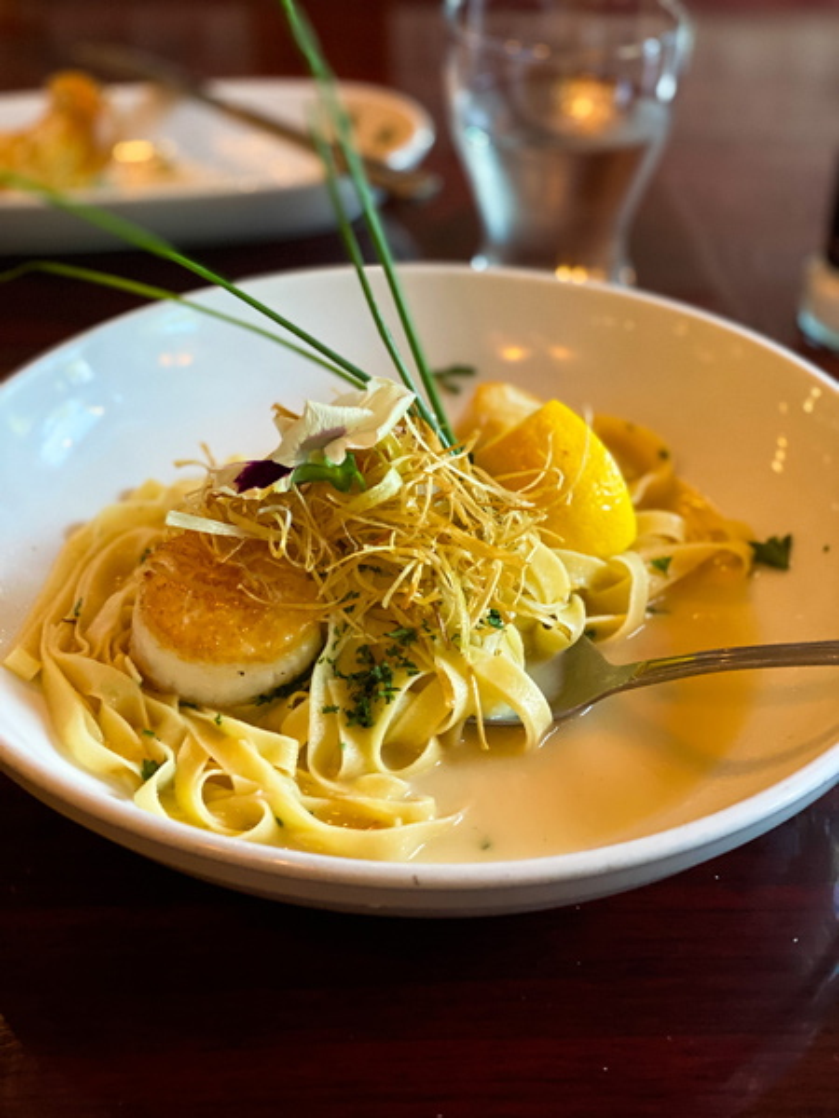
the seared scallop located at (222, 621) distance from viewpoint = 15.8 inches.
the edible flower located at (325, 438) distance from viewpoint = 16.0 inches.
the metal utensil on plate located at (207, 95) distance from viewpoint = 27.6 inches.
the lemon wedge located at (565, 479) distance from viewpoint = 17.6 inches.
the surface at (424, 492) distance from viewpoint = 16.6 inches.
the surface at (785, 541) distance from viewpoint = 17.9 inches.
